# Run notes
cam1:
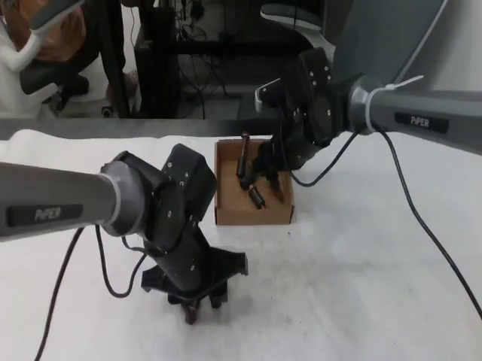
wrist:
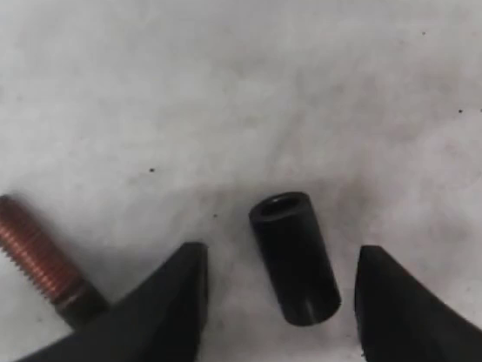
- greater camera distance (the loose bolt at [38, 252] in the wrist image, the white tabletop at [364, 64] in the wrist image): white tabletop
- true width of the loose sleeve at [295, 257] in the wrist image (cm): 1.7
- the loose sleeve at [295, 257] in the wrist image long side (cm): 3.6
